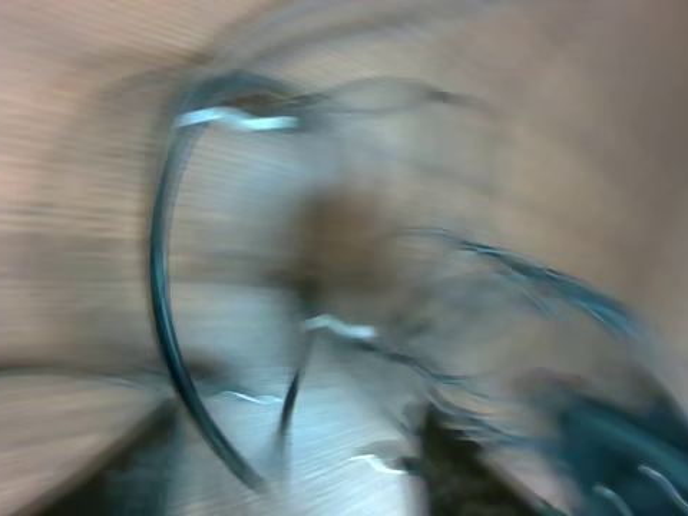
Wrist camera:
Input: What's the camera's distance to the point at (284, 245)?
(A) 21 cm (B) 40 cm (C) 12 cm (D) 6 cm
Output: A
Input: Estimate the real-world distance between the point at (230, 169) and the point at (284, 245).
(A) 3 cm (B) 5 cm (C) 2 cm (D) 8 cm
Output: B
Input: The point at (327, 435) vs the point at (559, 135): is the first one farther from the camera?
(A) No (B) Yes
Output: A
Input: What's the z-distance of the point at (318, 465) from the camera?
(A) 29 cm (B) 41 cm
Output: A
